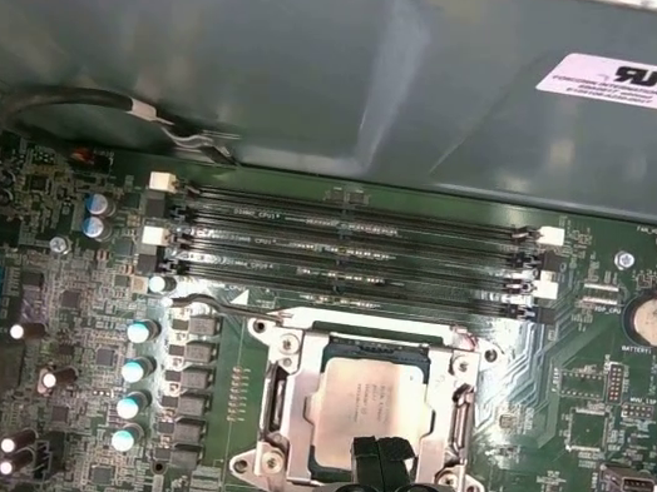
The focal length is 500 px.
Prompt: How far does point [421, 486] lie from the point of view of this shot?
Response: Roughly 11.6 cm from the viewpoint.

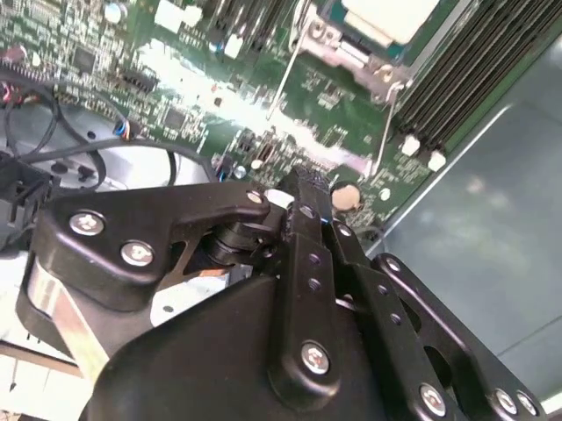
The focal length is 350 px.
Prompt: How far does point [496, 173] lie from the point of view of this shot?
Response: Roughly 18.6 cm from the viewpoint.

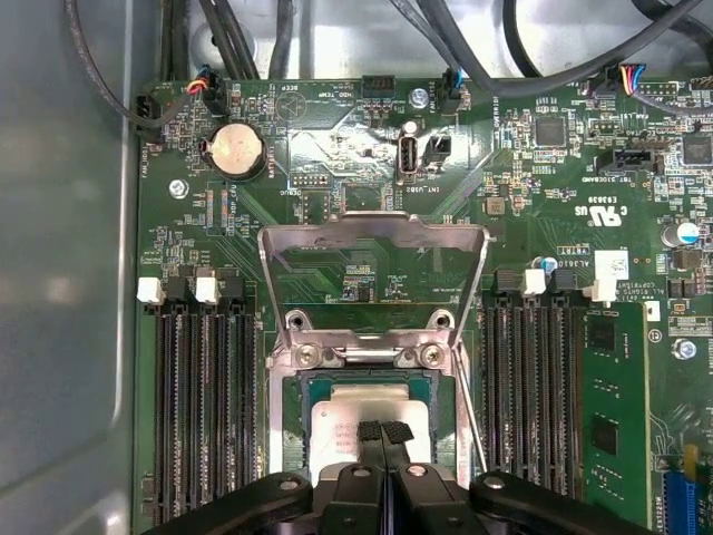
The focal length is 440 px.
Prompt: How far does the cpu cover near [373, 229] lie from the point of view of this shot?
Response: Roughly 11.2 cm from the viewpoint.

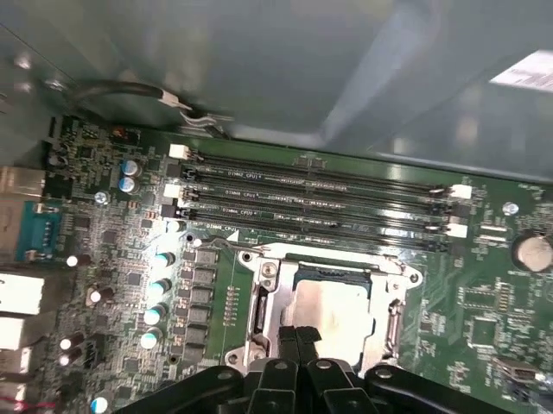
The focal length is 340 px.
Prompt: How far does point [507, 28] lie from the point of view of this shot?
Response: Roughly 7.0 cm from the viewpoint.

